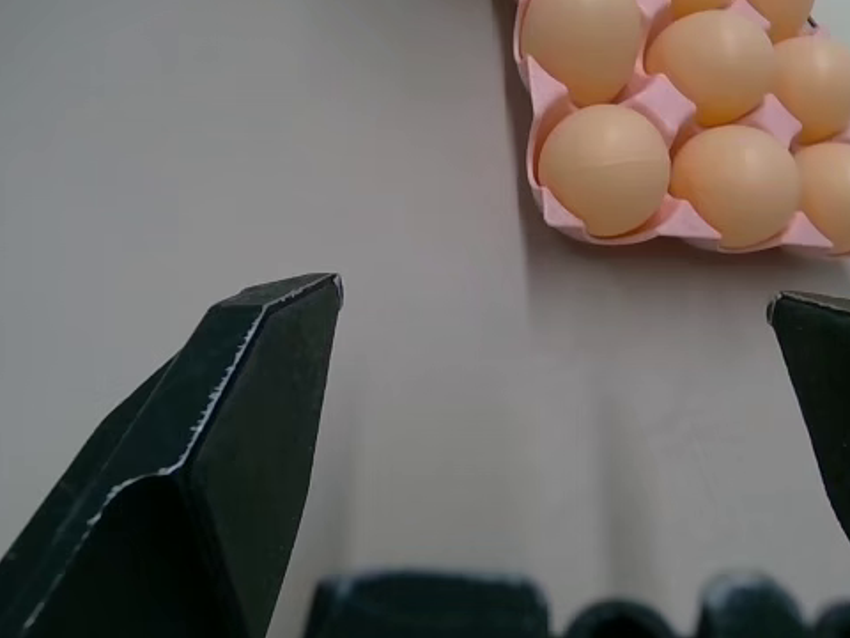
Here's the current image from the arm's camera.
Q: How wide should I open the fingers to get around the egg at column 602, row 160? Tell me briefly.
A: The egg at column 602, row 160 measures 3.7cm across.
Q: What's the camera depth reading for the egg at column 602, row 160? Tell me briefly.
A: The camera sees the egg at column 602, row 160 at a depth of 19.6cm.
